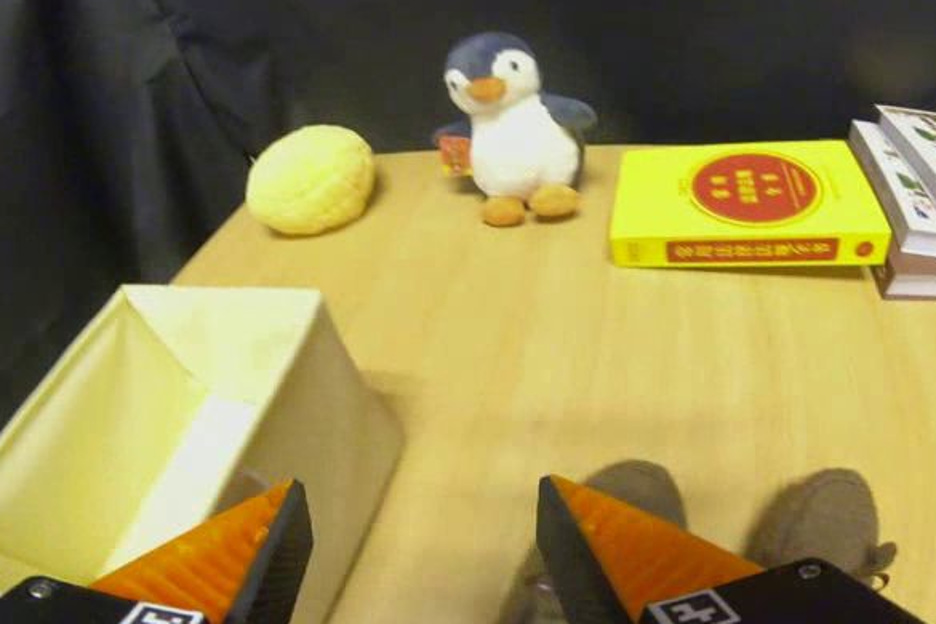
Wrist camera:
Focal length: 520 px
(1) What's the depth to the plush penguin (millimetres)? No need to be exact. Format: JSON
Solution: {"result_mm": 518}
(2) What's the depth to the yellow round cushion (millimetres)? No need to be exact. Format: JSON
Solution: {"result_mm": 596}
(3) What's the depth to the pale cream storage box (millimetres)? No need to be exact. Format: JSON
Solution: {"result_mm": 364}
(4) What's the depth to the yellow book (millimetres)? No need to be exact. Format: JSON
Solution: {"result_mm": 402}
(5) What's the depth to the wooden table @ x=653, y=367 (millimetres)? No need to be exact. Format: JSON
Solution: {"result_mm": 366}
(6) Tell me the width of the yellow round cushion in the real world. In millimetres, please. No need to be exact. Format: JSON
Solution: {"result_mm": 159}
